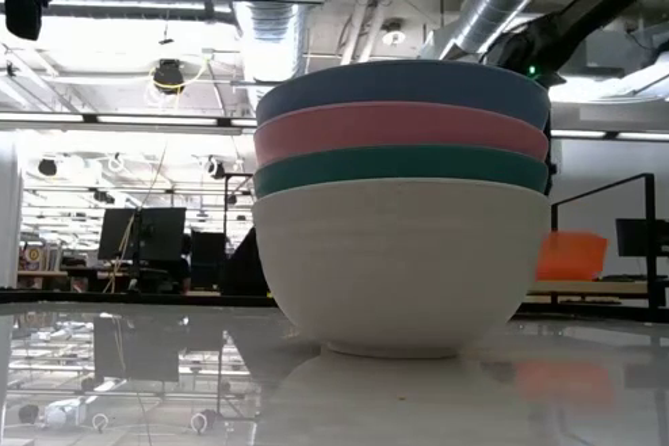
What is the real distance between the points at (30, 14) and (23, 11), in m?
0.006
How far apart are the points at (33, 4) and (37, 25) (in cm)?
1.8
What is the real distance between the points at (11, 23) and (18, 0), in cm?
2.4
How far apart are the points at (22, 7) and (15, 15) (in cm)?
1.0
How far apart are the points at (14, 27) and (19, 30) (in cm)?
0.5
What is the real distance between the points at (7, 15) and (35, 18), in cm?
2.6
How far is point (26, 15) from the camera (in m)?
0.420
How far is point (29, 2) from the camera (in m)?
0.414
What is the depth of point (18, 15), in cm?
41.7
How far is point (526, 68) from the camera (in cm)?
61.7
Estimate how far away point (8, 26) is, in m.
0.426
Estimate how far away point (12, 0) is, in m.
0.410
